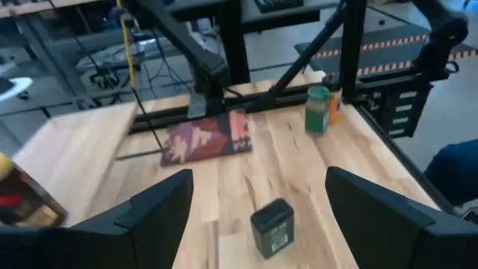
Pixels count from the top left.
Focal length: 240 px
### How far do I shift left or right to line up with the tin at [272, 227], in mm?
31 mm to the right

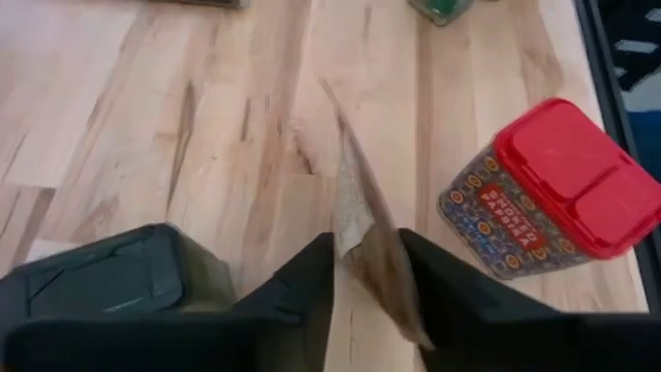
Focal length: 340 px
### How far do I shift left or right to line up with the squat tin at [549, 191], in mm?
76 mm to the right

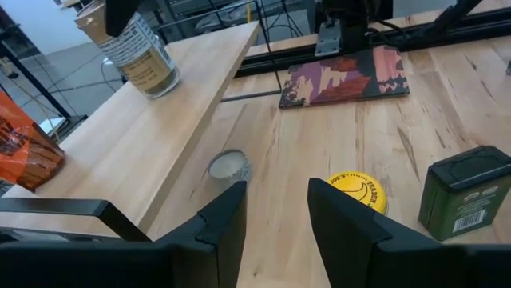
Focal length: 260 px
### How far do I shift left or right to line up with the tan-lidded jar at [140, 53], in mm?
137 mm to the left

